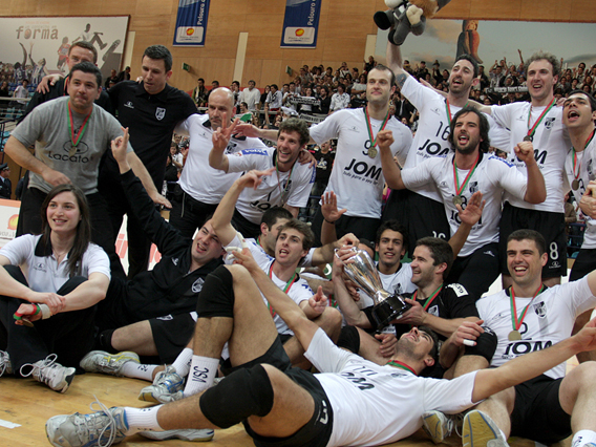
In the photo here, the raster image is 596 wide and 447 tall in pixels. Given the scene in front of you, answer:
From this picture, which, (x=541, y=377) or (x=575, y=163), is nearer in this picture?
(x=541, y=377)

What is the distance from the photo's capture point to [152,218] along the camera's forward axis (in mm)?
4454

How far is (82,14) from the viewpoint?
2237 centimetres

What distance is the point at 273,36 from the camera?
20.0 m

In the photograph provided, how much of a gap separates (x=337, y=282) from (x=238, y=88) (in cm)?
1513

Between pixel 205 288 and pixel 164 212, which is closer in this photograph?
pixel 205 288

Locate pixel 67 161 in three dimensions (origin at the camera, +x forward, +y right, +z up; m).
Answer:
(4.42, -1.93, 0.52)

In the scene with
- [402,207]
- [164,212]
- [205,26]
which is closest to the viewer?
[402,207]

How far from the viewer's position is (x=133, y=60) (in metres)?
21.7

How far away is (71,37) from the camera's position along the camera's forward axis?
22289mm

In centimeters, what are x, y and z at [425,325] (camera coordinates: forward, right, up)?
(370, 92, -73)

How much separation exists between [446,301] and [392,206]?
49.8 inches

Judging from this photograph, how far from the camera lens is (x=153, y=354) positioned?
4020 millimetres

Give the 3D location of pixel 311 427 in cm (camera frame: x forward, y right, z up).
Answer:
(236, 6, -93)

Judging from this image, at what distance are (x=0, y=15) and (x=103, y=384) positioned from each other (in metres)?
25.6

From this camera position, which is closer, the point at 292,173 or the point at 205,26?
the point at 292,173

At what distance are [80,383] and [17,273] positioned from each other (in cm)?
82

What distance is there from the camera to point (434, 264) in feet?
12.9

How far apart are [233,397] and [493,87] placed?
1496 centimetres

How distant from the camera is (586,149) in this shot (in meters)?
4.05

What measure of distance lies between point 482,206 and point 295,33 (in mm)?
17138

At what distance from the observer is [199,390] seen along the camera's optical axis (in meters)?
2.79

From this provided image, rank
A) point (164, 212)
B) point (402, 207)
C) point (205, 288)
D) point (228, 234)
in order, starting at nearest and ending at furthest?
point (205, 288), point (228, 234), point (402, 207), point (164, 212)
